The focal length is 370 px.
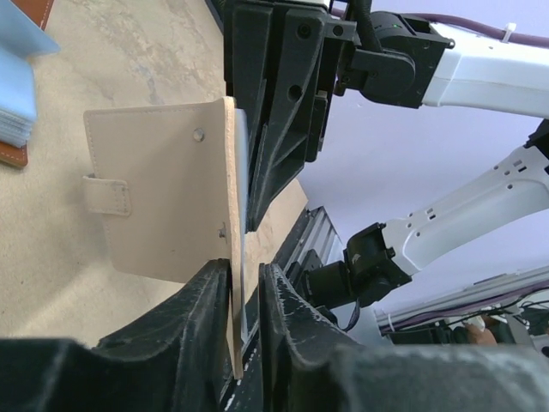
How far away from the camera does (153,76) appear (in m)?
0.43

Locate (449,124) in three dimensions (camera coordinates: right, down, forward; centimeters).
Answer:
(33.0, -15.3, 71.0)

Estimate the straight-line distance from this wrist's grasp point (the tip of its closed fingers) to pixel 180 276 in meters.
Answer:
0.07

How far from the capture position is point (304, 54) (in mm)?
208

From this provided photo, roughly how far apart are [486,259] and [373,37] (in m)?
0.65

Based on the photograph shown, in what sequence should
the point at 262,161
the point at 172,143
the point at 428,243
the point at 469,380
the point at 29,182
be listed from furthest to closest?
the point at 428,243 → the point at 29,182 → the point at 262,161 → the point at 172,143 → the point at 469,380

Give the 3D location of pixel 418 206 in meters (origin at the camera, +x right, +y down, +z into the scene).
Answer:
(0.298, 0.001, 0.777)

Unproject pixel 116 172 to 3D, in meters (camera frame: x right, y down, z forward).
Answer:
(-0.083, -0.017, 0.191)

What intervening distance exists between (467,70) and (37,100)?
0.34m

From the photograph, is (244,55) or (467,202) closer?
(244,55)

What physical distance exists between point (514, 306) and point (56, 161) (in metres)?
0.88

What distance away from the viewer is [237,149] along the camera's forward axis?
140 mm

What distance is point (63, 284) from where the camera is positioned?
23.3 cm

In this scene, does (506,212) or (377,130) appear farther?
(377,130)

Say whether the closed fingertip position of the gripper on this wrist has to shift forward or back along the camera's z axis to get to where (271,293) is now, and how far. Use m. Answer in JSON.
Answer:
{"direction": "back", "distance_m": 0.046}

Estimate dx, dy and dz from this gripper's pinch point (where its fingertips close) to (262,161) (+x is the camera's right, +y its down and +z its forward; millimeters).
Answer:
(6, -50, 64)

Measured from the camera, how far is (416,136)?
732mm

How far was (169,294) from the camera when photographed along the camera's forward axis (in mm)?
315

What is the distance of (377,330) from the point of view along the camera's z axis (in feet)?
2.66

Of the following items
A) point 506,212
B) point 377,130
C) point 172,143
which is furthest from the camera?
point 377,130

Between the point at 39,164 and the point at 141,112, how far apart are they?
12.6cm

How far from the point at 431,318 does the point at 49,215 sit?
77.7cm

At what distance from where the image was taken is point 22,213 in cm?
22.7

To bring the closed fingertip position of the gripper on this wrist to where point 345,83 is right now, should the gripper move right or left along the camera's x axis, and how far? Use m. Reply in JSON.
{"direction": "right", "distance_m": 0.068}

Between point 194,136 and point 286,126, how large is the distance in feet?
0.21

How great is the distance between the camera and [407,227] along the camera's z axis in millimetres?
481
